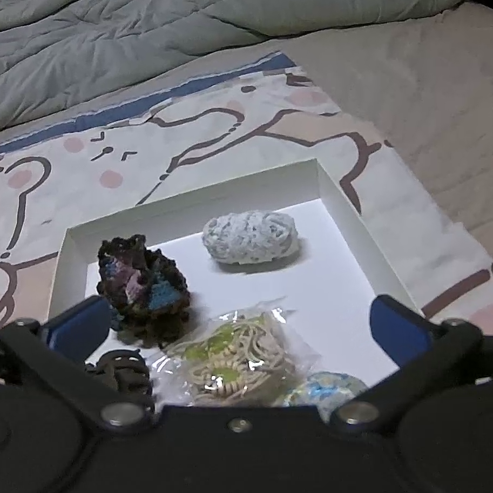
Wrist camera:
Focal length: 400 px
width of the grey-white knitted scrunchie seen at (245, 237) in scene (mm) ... 45
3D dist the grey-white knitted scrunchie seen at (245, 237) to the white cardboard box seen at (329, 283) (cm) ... 8.2
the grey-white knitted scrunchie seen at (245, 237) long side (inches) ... 3.2
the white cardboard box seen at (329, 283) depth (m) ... 0.333
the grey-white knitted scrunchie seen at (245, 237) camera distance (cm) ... 34.0
